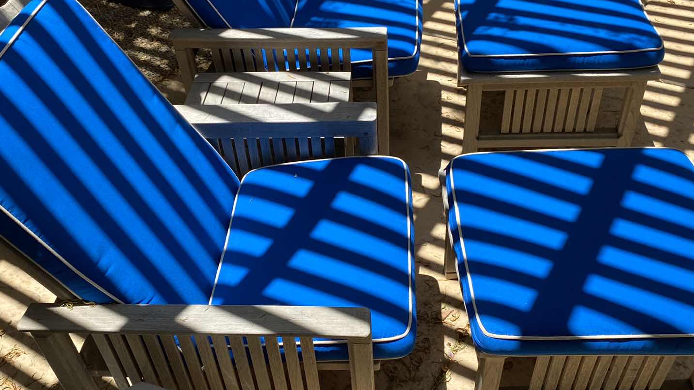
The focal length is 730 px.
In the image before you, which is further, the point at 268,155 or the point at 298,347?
the point at 268,155

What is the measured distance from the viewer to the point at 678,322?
71.1 inches

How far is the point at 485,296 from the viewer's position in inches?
74.6

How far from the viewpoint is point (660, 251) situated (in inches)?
77.6

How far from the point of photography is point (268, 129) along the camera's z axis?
92.0 inches

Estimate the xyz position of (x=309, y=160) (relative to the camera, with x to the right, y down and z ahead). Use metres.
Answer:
(-0.13, -0.11, 2.42)

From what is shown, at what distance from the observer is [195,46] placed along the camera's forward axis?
2691mm

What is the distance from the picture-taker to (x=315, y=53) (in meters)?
2.74

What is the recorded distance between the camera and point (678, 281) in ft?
6.22

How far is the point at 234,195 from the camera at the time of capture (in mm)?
2328

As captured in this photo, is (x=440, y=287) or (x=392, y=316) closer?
(x=392, y=316)

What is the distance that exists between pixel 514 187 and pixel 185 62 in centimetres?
133

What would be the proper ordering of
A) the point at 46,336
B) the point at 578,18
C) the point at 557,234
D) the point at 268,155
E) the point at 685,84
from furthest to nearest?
the point at 685,84
the point at 578,18
the point at 268,155
the point at 557,234
the point at 46,336

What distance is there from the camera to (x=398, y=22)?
3029 mm

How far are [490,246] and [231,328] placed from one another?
776mm

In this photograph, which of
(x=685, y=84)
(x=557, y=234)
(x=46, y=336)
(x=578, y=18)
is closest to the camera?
(x=46, y=336)

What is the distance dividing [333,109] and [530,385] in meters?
1.02

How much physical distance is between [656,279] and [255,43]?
157cm

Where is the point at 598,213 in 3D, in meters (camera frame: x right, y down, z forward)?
(0.71, 0.05, 2.10)

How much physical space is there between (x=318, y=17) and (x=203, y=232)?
141 cm

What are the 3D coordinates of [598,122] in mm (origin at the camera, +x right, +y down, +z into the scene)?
(1123, -323, 3324)

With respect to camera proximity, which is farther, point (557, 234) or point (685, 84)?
point (685, 84)

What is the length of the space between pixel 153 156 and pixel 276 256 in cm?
45
